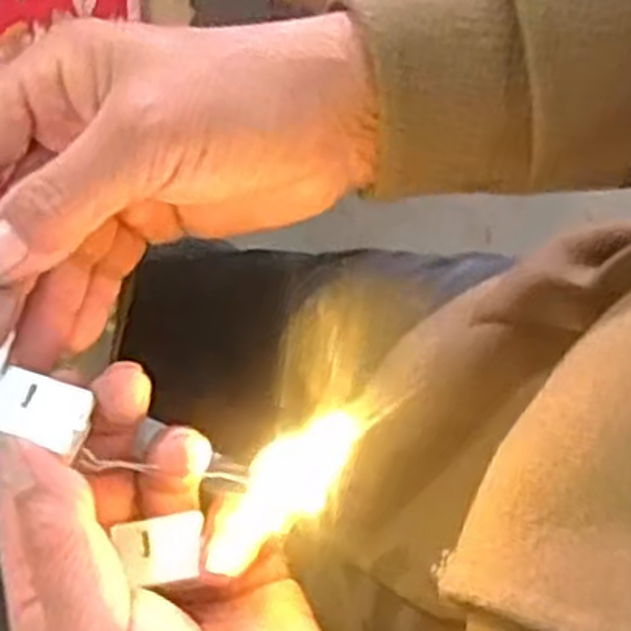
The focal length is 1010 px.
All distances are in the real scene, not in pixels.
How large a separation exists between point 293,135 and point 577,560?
5.14 inches

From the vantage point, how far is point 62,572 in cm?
25.0

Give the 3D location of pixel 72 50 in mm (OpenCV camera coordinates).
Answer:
(-68, -74, 275)

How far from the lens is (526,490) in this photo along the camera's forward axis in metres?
0.25

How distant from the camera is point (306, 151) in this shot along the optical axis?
0.28 metres

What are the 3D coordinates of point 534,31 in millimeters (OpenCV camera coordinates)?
(60, -79, 284)

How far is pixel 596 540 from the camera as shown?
234mm

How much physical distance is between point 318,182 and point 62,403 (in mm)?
97

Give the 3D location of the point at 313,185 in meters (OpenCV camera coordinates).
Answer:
(-0.001, -0.038, 0.296)

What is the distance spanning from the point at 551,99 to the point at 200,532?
0.522 ft

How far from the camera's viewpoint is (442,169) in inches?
12.35

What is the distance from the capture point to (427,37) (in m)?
0.28

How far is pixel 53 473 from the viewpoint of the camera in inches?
10.12

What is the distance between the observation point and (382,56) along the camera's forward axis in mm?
278

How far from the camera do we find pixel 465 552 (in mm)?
258

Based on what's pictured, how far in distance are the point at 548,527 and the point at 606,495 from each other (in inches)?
0.67
